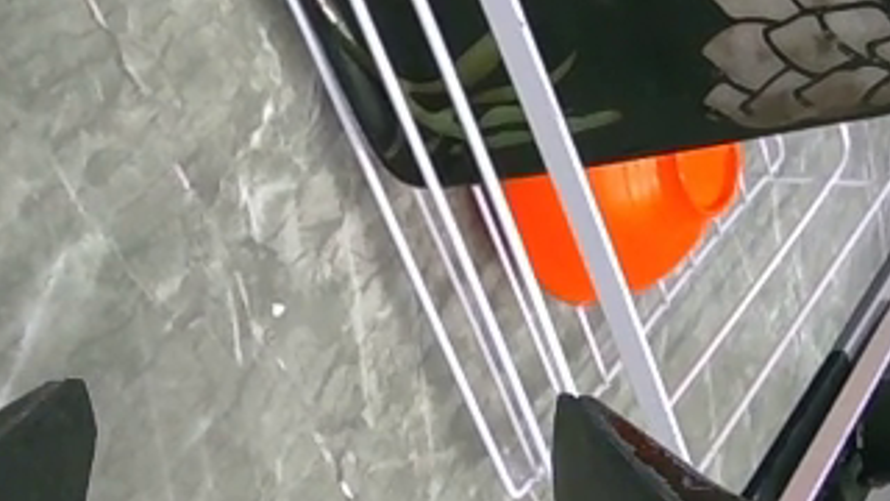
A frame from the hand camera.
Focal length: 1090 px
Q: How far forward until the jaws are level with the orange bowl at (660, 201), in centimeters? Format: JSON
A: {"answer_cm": 19.6}
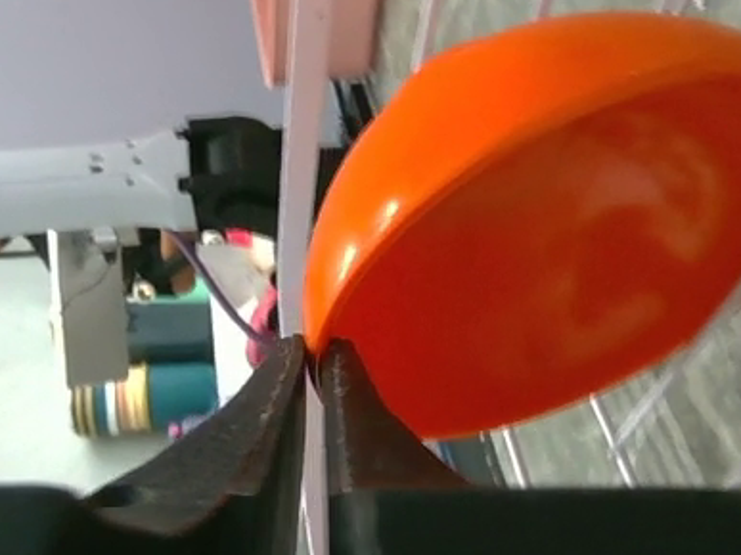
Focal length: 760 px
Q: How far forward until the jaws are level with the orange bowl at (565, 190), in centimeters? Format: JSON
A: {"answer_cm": 4.2}
